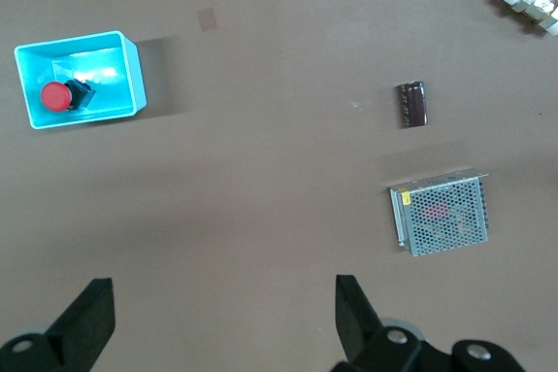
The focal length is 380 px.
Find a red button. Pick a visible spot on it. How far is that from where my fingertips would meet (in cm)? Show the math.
Where the fingertips would meet: pixel (226, 285), depth ~ 16.4 cm
Red button: pixel (56, 97), depth ~ 47.9 cm
Ahead = object depth - fingertip depth = 47.9 - 16.4 = 31.5 cm
Right of the fingertips ~ -23.8 cm
Down from the fingertips ~ -12.0 cm
Distance = sqrt(ahead**2 + right**2 + down**2) = sqrt(31.5**2 + (-23.8)**2 + (-12.0)**2) = 41.3 cm
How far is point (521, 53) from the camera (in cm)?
52.9
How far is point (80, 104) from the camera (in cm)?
52.2
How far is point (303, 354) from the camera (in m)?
0.608
